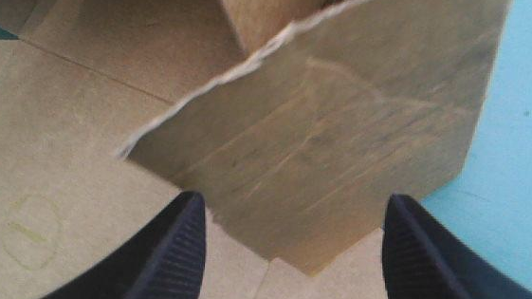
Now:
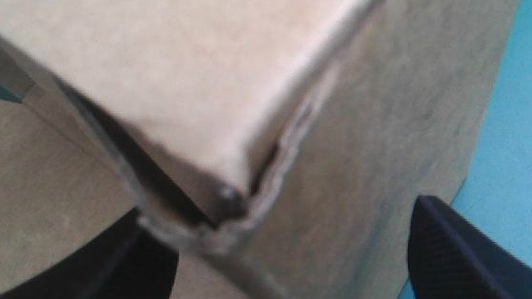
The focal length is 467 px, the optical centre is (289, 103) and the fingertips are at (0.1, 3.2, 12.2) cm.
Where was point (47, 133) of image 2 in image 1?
[47, 58]
